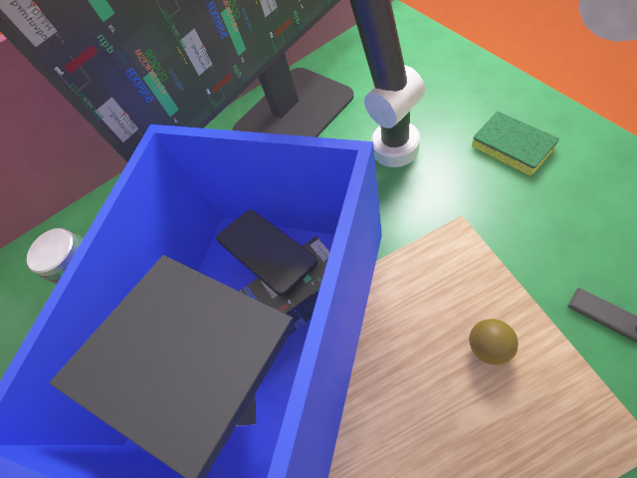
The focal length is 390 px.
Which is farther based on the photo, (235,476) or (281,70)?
(281,70)

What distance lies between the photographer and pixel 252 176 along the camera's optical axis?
1.761 feet

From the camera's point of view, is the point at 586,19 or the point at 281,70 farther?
the point at 281,70

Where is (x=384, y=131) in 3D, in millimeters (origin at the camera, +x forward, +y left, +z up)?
(632, -108, 175)

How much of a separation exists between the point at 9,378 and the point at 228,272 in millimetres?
313

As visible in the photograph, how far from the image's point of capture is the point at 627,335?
1.577 feet

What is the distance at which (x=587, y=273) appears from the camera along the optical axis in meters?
0.533

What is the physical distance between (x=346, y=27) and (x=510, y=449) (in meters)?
0.854

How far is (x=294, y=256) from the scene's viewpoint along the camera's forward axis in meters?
0.534

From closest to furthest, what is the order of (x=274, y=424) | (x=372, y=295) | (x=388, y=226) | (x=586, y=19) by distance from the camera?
(x=586, y=19)
(x=274, y=424)
(x=372, y=295)
(x=388, y=226)

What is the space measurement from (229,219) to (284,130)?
21.1 cm

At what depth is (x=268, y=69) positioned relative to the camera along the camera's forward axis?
2.233 ft

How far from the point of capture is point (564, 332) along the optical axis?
504 millimetres

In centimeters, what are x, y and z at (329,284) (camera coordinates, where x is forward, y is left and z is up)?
(35.8, -1.1, -4.2)

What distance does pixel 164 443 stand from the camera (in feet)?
1.112

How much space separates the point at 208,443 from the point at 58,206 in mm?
656

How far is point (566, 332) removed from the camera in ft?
1.654
